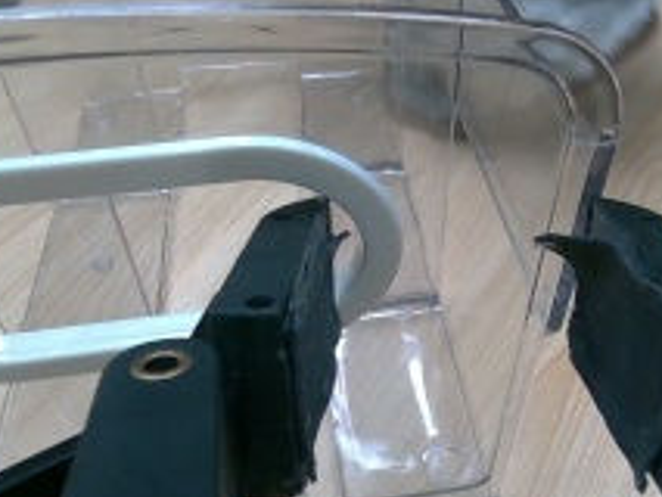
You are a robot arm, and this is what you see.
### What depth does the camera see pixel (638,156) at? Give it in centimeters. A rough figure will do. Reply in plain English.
Approximately 29 centimeters.

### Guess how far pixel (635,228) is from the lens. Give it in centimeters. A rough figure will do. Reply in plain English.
About 10 centimeters from the camera.

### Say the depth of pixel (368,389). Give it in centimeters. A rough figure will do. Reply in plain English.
21 centimeters.

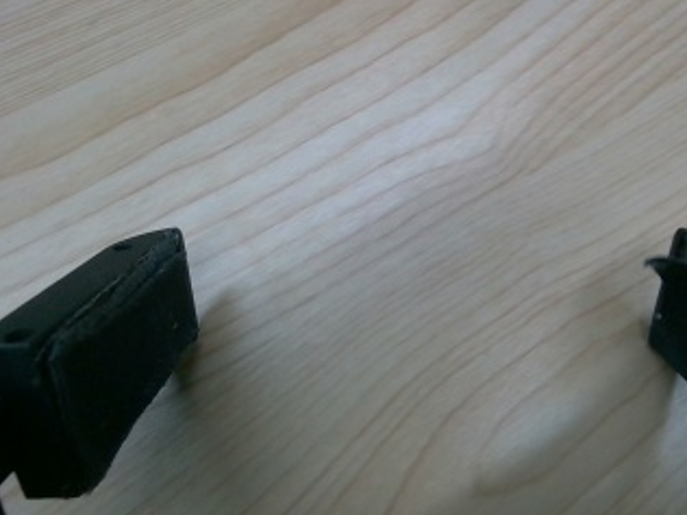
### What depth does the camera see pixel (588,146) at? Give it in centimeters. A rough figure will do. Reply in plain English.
Approximately 11 centimeters.

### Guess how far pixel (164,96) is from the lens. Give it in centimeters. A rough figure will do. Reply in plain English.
About 12 centimeters from the camera.

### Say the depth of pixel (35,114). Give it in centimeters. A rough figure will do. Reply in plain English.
12 centimeters.

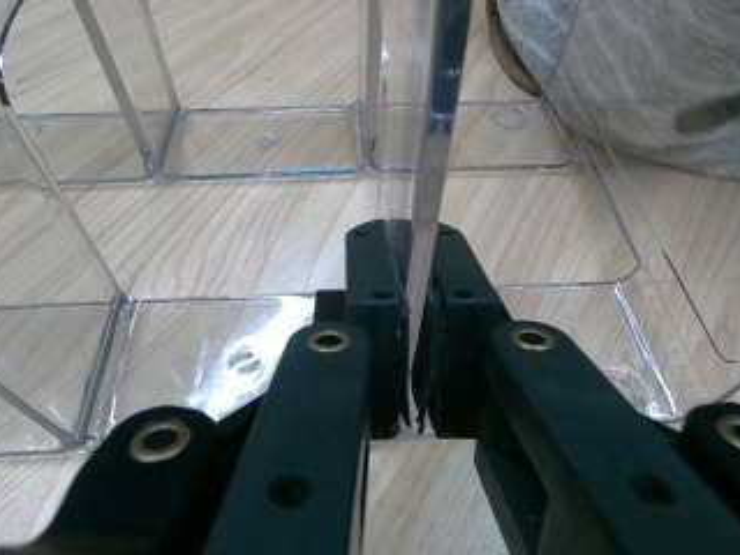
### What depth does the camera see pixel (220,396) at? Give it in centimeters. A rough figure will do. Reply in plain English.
Approximately 13 centimeters.

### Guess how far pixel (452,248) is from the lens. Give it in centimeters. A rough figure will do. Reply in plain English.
About 10 centimeters from the camera.

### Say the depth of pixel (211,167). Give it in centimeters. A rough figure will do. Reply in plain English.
19 centimeters.

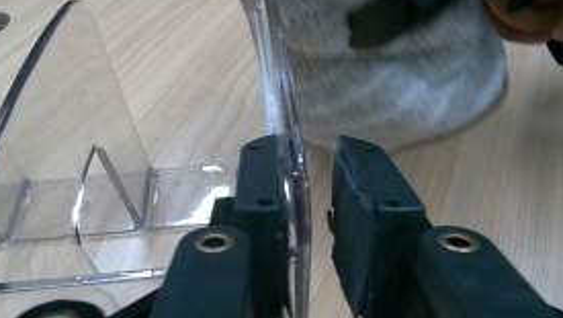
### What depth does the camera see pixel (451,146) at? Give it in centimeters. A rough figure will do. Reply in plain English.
Approximately 29 centimeters.

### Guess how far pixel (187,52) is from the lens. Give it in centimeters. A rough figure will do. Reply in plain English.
About 37 centimeters from the camera.

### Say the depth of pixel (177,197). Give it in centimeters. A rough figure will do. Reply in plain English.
25 centimeters.

